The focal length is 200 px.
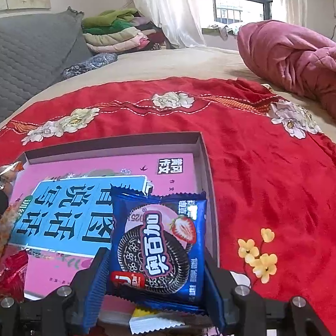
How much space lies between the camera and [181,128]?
0.337m

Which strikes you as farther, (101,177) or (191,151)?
(191,151)

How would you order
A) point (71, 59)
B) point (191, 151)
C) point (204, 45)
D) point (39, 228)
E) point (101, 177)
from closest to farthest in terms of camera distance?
point (39, 228) → point (101, 177) → point (191, 151) → point (71, 59) → point (204, 45)

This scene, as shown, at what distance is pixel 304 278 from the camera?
0.124m

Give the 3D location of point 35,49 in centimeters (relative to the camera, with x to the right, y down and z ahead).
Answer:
(-74.4, -74.4, 84.5)

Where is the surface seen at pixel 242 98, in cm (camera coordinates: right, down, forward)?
(16.5, -16.0, 41.2)

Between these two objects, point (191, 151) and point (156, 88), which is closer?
point (191, 151)

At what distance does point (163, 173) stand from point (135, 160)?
50 millimetres

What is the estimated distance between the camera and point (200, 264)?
0.092 meters

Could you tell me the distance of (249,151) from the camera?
0.267 meters

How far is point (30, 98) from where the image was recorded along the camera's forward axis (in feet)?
2.724

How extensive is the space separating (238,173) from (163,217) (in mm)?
157

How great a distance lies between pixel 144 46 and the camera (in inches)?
63.06

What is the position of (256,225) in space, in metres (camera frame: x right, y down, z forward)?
(0.088, 0.054, 0.178)

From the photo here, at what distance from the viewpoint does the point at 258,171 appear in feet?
0.764

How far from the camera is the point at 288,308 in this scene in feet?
0.189

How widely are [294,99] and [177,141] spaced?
1.583 feet

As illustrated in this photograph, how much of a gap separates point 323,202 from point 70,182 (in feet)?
1.076

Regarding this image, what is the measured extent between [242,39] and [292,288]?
0.765m

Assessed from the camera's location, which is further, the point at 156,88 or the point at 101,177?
the point at 156,88

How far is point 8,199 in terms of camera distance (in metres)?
0.124

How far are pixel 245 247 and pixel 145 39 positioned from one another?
1960mm

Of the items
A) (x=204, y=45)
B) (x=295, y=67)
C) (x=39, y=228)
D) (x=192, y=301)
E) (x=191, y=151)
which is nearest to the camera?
(x=192, y=301)
